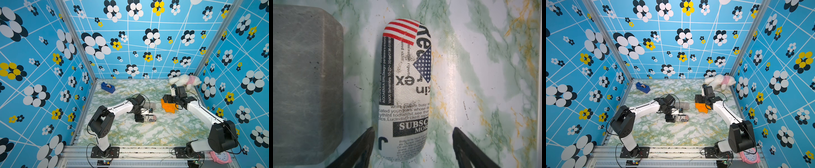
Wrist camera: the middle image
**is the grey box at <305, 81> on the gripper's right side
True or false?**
false

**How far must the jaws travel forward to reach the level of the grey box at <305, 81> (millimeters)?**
26

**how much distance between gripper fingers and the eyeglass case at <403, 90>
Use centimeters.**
4.1

